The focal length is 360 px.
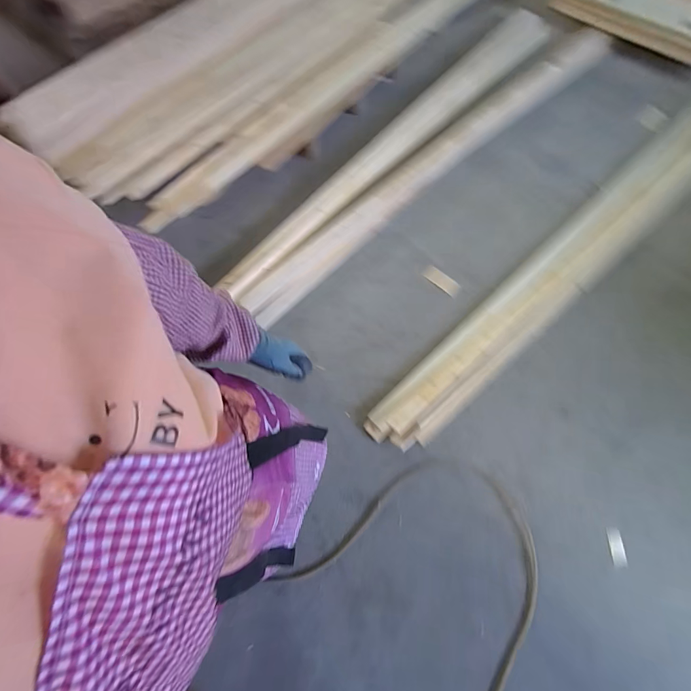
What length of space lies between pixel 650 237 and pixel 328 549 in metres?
1.846

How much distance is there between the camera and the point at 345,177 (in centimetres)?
163.0

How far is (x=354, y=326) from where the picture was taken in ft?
4.795

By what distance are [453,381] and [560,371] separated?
500 mm

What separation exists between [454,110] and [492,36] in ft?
2.193

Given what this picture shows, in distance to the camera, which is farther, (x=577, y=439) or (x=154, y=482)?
(x=577, y=439)

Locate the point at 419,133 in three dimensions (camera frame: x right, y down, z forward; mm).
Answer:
(355, -1012, 1741)

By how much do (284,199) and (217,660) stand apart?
1686 mm

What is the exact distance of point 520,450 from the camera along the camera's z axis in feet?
4.606

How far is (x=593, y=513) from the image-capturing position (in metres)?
1.242

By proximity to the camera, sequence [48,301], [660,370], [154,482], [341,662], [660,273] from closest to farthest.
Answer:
[48,301] → [154,482] → [341,662] → [660,370] → [660,273]

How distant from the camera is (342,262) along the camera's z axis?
152.4cm

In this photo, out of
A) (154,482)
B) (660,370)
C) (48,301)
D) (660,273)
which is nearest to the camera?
(48,301)

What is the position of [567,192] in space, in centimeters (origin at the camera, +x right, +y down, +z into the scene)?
(102.6, -70.6, 168.3)

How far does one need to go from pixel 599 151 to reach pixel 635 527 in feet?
5.550

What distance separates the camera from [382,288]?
1.507m

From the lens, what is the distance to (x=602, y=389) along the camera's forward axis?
140.2 cm

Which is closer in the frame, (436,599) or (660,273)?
(436,599)

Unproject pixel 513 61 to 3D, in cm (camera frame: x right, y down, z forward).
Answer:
(93.4, -157.9, 202.8)

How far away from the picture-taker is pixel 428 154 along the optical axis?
166.8 cm

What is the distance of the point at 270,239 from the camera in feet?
4.910

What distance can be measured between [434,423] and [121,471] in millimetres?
1169
